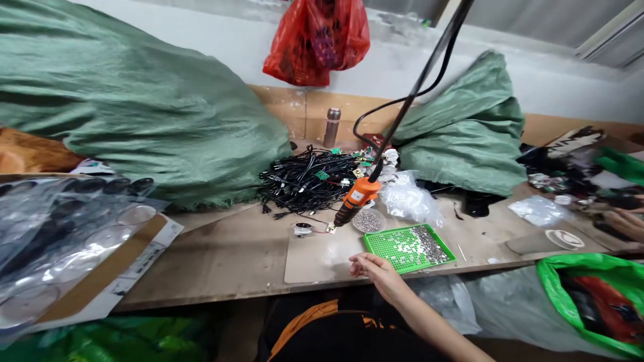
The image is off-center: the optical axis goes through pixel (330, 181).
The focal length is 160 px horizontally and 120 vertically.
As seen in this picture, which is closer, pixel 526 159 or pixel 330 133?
pixel 330 133

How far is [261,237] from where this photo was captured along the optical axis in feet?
1.595

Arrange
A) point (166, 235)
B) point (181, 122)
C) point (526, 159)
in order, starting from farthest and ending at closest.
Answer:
point (526, 159)
point (166, 235)
point (181, 122)

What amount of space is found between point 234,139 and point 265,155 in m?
0.108

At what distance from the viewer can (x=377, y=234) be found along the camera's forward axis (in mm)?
529

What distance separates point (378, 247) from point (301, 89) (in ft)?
2.969

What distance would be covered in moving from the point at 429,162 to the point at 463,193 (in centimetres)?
27.4

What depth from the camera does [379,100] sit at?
0.830m

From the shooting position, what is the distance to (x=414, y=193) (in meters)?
0.573

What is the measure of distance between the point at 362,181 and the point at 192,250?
0.540 m

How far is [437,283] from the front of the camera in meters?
0.737

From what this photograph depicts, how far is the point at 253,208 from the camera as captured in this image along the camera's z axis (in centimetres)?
56.2

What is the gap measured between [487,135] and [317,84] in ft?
2.429

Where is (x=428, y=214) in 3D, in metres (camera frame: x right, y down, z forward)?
(0.347, 0.154, 0.566)

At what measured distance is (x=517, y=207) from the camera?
0.740 meters

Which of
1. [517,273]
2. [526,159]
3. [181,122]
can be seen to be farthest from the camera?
[526,159]

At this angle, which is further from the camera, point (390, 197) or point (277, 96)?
point (277, 96)

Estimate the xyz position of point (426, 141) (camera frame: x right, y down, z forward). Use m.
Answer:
(0.426, -0.235, 0.711)

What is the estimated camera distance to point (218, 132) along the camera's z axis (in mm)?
431

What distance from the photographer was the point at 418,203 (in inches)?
22.14

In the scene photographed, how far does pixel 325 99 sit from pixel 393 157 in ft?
1.641

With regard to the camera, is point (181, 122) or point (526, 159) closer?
point (181, 122)

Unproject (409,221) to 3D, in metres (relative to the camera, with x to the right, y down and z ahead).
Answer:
(0.290, 0.196, 0.588)
